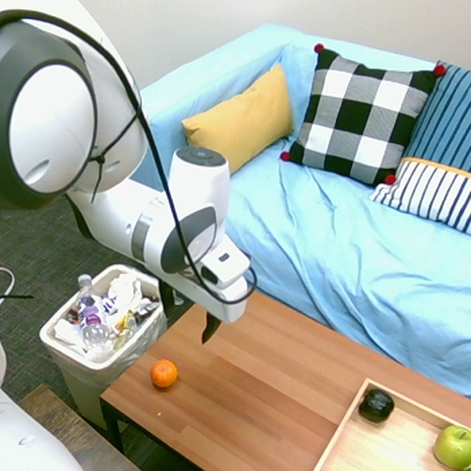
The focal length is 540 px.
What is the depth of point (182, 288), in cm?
89.1
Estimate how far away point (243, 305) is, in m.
0.85
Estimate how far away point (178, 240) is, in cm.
68.0
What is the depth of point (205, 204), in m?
0.72
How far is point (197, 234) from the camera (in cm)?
69.1
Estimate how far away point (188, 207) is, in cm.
69.4
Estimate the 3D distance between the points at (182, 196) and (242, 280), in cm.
18.8
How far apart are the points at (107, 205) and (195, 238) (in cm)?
12.6
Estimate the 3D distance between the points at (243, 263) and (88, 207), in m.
0.25
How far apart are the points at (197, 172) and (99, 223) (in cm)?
14.8
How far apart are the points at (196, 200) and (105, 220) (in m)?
0.12
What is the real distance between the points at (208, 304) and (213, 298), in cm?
2.1
